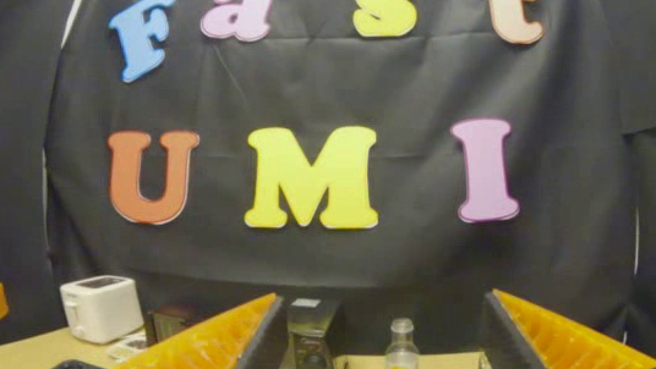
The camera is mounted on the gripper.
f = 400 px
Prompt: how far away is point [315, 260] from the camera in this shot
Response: About 1052 mm.

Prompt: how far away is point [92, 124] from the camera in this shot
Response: About 1202 mm.

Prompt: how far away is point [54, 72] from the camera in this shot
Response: About 1199 mm.

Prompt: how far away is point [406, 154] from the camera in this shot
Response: About 1052 mm.

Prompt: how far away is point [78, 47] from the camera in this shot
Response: About 1262 mm.

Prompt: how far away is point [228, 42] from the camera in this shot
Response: About 1173 mm.

